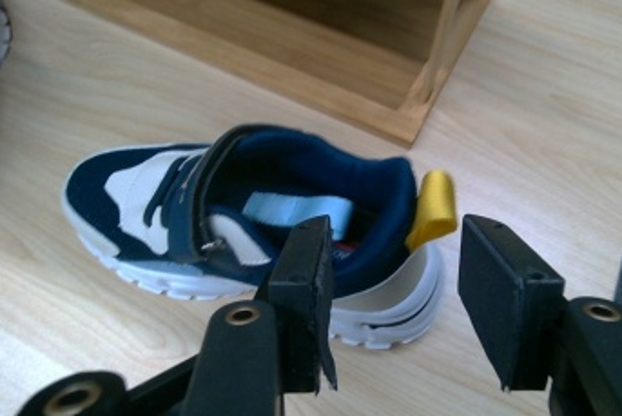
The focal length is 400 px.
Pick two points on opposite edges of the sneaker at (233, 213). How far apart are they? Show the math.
Physical span ~ 21.1 cm
Endpoints: (74, 172), (440, 267)
Apparent span = sqrt((440 - 74)**2 + (267 - 172)**2) = 378 px
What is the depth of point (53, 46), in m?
0.316
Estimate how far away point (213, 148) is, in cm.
17.1
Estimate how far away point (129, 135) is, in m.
0.284
